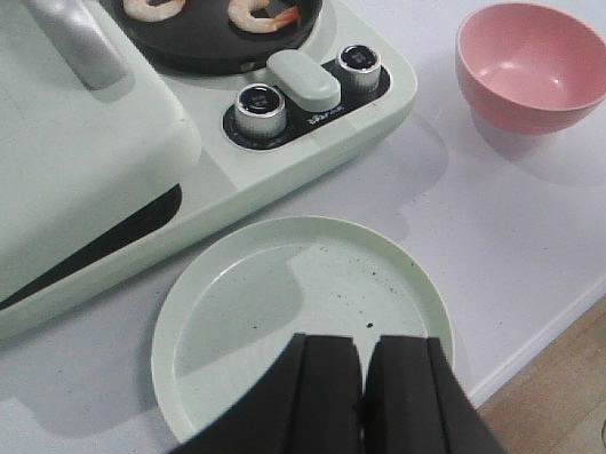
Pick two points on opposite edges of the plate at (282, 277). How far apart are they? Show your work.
Actual size: about 18.1 cm
Edges: (152, 351), (424, 273)
Size in the image = sqrt((424 - 152)^2 + (351 - 273)^2) = 283 px
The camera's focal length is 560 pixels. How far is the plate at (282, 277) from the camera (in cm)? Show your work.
Depth = focal length * actual size / size in the image = 560 * 18.1 / 283 = 35.8 cm
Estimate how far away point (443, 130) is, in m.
0.495
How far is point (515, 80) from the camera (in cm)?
51.5
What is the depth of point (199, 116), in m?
0.391
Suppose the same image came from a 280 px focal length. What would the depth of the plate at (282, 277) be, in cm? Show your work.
Depth = focal length * actual size / size in the image = 280 * 18.1 / 283 = 17.9 cm
